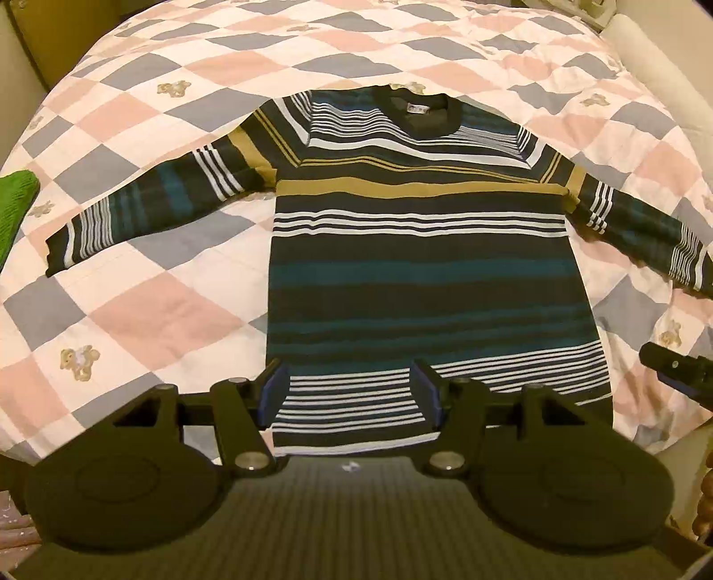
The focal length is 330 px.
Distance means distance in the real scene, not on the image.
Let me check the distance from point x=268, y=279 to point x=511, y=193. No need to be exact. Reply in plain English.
Straight-line distance, point x=268, y=279 to point x=511, y=193: 0.37 m.
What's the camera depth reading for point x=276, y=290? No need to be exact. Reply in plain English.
In this image, the depth of point x=276, y=290 is roughly 0.38 m.
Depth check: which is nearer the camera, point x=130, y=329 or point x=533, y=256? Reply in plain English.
Looking at point x=130, y=329 and point x=533, y=256, what sits nearer the lens is point x=130, y=329.
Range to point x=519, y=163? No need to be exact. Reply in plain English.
Point x=519, y=163 has a depth from the camera of 0.50 m.
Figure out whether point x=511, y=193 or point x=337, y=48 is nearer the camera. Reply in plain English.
Of point x=337, y=48 and point x=511, y=193, the camera is closer to point x=511, y=193.
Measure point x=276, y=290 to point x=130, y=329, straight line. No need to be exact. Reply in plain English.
The 3D distance between point x=276, y=290 and point x=130, y=329 comes to 0.20 m.
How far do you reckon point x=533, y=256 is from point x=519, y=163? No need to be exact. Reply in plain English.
The distance separating point x=533, y=256 and point x=519, y=163 is roughly 0.19 m.
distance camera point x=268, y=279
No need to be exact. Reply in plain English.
In camera coordinates, point x=268, y=279 has a depth of 0.39 m.
